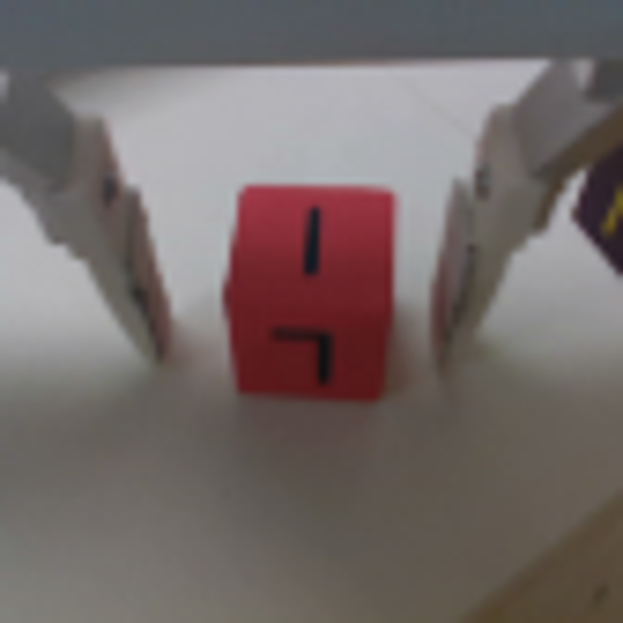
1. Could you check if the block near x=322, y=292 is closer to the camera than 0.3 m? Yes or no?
Yes
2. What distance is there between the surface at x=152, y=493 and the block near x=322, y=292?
Roughly 0.055 m
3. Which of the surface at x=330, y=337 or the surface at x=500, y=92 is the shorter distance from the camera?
The surface at x=330, y=337
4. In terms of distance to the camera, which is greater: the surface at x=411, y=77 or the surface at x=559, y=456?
The surface at x=411, y=77
